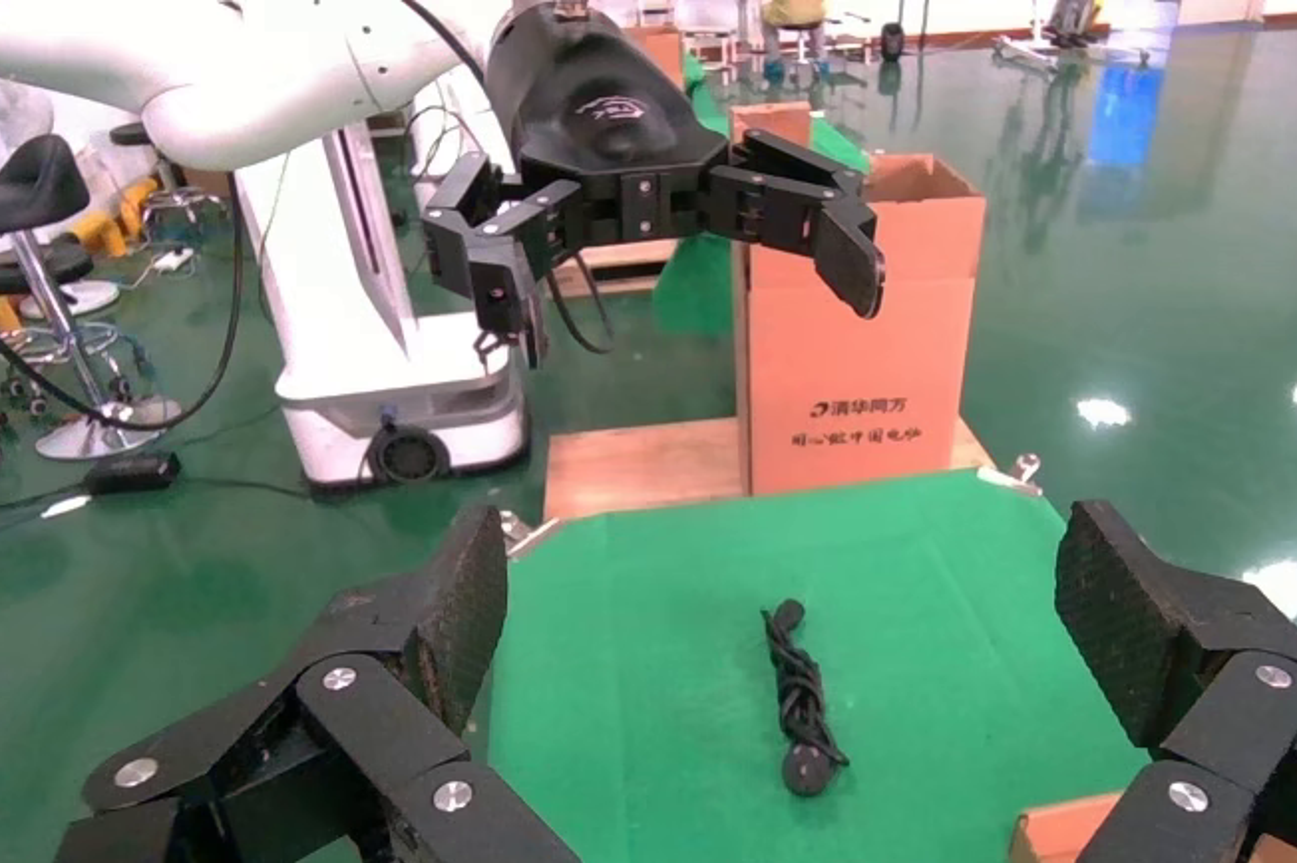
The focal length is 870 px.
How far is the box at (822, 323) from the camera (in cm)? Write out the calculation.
Real span ≈ 38.8 cm
Opposite edges: (737, 327), (969, 318)
Span in pixels = sqrt((969 - 737)^2 + (327 - 318)^2) = 232 px
Distance = focal length * real span / span in pixels = 870 * 38.8 / 232 = 145.5 cm
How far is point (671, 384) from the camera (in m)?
2.44
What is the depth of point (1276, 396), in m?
2.14
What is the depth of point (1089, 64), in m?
5.12
